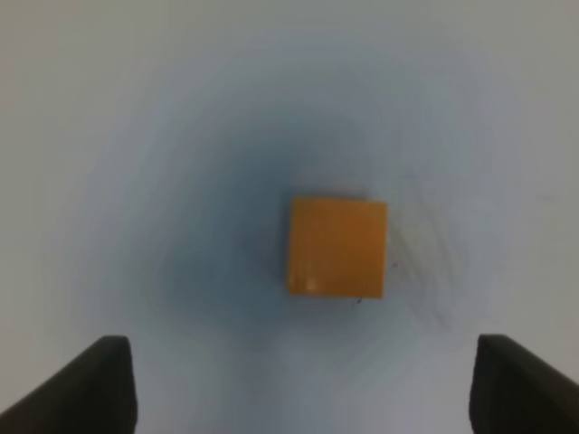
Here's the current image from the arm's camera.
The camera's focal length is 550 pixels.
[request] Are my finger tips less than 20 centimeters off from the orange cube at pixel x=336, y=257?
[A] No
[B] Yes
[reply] [B]
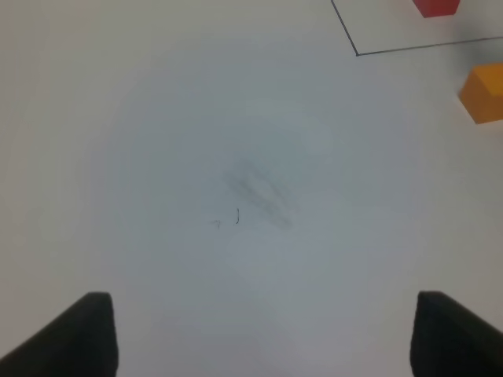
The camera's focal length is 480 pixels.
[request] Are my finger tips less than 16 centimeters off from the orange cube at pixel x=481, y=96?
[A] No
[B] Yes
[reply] [A]
